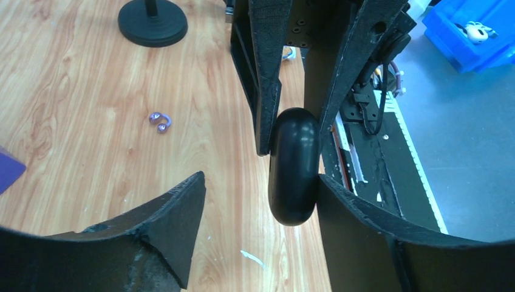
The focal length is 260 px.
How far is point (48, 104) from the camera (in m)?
0.340
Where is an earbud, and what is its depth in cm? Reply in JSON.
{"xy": [156, 117], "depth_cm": 34.8}
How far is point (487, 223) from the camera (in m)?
0.384
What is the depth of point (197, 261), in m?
0.288
